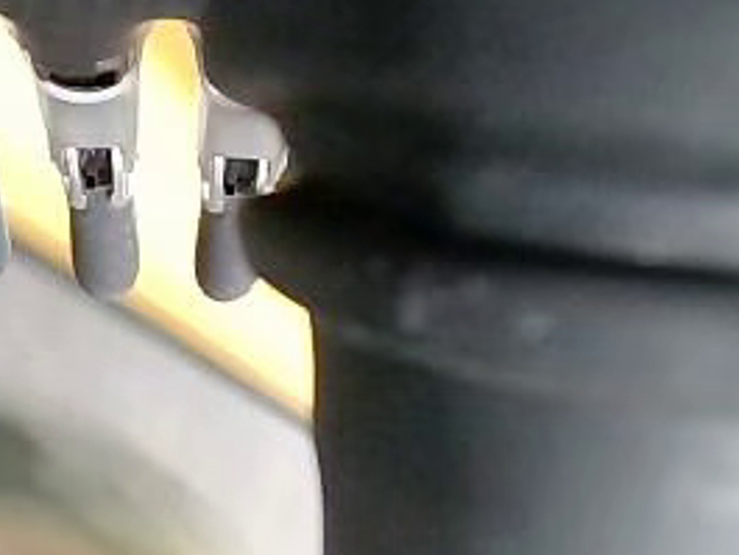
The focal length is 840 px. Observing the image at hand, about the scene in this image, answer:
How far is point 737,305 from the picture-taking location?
0.064m

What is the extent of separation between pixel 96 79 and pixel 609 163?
9.0 cm

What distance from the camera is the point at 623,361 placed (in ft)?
0.206

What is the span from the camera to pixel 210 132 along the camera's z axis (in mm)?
135

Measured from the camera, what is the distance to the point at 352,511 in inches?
3.00

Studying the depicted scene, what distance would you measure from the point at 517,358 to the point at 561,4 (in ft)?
0.074

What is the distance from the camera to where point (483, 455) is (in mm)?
67

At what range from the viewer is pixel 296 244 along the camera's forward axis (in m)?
0.072

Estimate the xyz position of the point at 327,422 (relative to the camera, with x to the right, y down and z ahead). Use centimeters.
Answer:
(-0.4, 1.3, 7.6)

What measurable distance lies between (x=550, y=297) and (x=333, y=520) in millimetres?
33

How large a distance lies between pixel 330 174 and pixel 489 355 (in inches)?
0.77

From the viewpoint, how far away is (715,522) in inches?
2.62

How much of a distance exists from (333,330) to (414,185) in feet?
0.043

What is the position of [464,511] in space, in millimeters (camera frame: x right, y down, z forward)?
(8, 19, 68)

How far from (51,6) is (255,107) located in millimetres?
34

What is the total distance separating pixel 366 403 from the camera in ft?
0.230

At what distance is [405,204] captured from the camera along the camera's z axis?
67 mm

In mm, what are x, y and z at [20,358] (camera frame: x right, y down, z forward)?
(-297, 66, 684)
